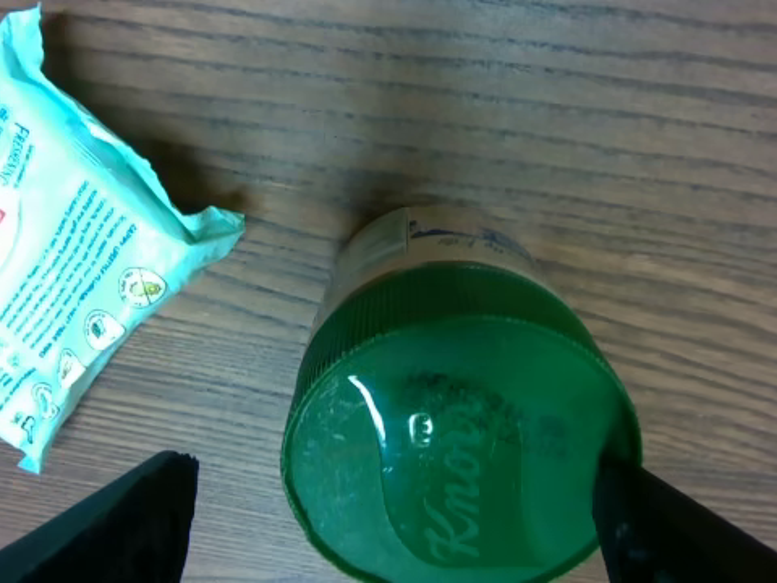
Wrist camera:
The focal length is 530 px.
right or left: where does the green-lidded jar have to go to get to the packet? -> Left.
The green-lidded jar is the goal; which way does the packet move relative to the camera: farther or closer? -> Closer.
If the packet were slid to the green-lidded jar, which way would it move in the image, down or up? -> Down.
